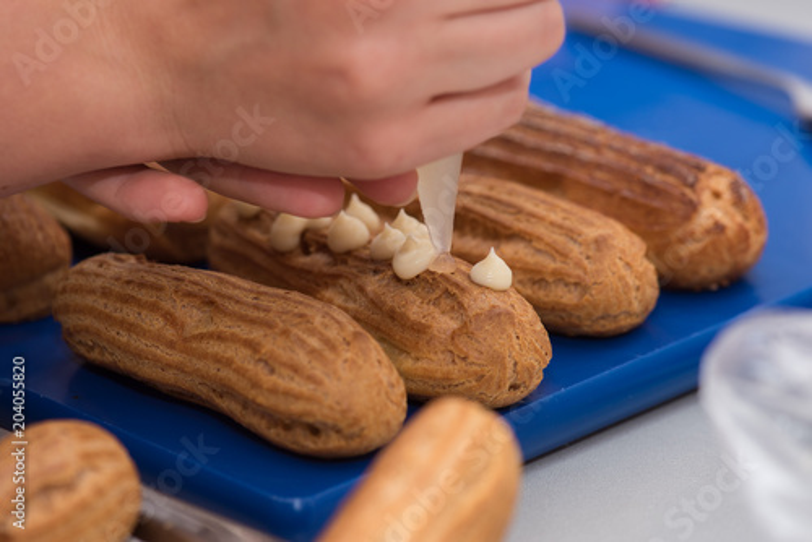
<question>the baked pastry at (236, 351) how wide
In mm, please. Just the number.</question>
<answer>42</answer>
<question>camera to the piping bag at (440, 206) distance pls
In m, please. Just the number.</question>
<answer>0.564</answer>
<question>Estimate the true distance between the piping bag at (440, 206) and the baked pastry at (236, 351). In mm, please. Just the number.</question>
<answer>80</answer>
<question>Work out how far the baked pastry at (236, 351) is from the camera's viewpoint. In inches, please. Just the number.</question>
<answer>22.1</answer>
